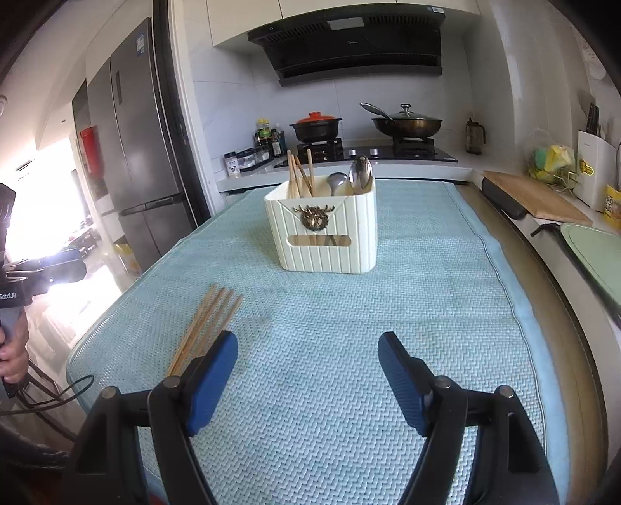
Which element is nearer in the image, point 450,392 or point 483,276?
point 450,392

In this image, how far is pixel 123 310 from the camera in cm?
37.4

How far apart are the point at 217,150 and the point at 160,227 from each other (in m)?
0.570

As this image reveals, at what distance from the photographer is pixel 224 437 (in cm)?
17.7

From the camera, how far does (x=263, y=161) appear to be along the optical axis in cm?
110.6

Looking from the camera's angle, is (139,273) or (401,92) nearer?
(401,92)

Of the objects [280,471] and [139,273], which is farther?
[139,273]

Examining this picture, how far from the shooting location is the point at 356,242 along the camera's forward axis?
325mm

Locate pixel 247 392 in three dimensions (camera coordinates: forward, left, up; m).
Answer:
(0.220, 0.061, -0.128)

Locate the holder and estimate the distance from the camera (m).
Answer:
[326,229], 0.327 m

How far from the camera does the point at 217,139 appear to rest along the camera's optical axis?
0.908 m

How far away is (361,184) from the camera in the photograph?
1.208 feet

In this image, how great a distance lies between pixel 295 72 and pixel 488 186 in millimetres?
1087

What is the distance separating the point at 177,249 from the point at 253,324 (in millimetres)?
390

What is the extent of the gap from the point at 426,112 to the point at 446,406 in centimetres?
138.7

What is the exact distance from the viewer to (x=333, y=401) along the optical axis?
0.659 feet

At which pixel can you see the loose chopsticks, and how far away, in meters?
(206, 330), 0.303 meters

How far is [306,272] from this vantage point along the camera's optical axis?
383 millimetres

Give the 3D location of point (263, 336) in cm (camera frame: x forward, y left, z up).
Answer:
(27.8, 5.2, -8.2)
